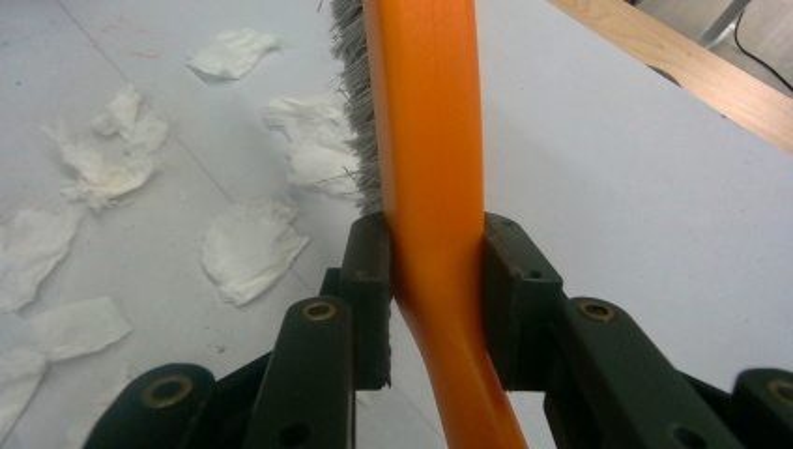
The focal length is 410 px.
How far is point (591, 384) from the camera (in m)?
0.057
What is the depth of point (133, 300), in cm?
19.0
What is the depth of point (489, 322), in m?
0.089
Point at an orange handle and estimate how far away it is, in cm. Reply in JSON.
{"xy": [419, 32], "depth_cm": 8.1}
